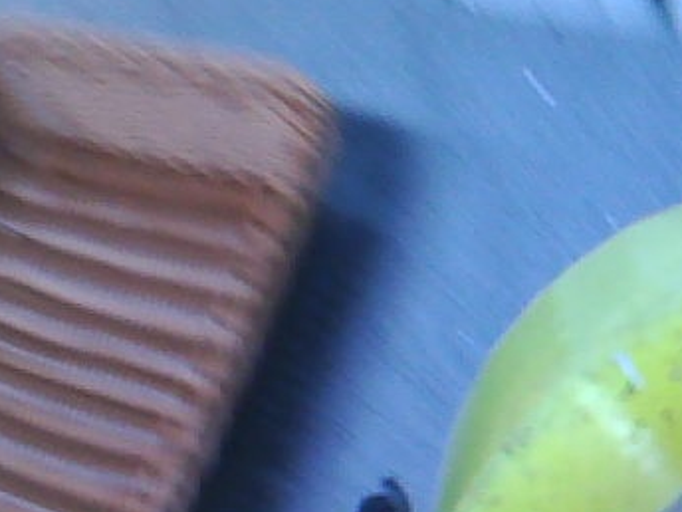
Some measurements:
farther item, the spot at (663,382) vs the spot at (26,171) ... spot at (26,171)
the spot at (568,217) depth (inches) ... 18.5
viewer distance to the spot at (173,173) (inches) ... 21.5
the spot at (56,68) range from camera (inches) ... 21.1
